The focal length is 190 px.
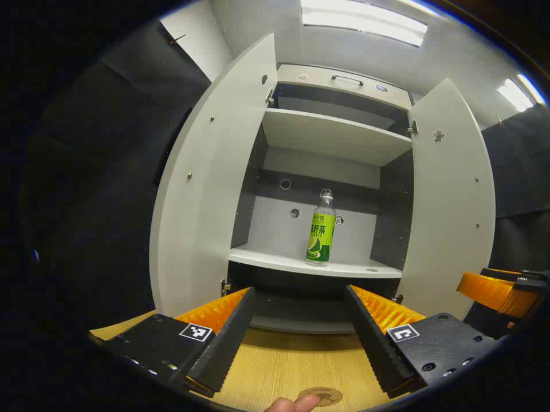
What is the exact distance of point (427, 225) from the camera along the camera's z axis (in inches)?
12.11

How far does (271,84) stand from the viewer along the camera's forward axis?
16.17 inches

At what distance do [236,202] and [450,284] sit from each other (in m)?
0.466

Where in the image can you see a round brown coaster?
[322, 396]

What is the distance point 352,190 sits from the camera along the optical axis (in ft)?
2.071

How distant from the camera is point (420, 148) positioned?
0.362 m

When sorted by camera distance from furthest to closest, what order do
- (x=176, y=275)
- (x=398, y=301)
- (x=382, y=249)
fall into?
(x=382, y=249), (x=398, y=301), (x=176, y=275)

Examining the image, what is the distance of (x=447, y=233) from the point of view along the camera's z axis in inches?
9.38

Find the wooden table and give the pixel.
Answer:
(291,360)

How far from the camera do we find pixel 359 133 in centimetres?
45.4

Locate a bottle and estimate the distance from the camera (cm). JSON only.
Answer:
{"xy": [322, 230], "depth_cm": 41.6}

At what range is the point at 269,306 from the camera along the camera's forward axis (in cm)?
48.0

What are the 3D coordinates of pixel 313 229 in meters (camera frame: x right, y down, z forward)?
(0.090, 0.063, 0.430)

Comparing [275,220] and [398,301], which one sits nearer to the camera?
[398,301]

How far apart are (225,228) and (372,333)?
0.311 metres

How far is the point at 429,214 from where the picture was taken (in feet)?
1.011

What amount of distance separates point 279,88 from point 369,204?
1.871 feet

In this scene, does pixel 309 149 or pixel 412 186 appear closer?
pixel 412 186

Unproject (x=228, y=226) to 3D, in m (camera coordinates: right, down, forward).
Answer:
(-0.093, 0.046, 0.359)

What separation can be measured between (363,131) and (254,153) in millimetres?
316
